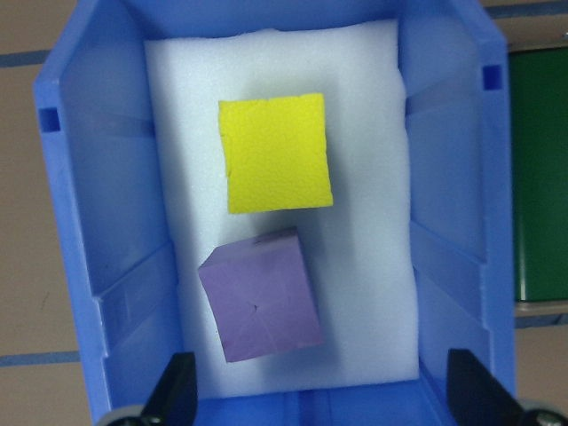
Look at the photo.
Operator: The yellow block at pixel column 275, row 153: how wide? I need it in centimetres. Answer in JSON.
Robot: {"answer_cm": 5.4}
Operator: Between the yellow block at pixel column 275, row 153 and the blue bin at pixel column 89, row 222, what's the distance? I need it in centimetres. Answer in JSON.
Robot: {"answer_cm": 9.8}
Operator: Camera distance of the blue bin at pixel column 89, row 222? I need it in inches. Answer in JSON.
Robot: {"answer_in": 7.7}
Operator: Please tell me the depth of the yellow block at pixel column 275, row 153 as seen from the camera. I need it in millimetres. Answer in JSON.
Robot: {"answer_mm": 219}
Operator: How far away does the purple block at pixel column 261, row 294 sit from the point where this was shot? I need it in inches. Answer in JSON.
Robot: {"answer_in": 9.3}
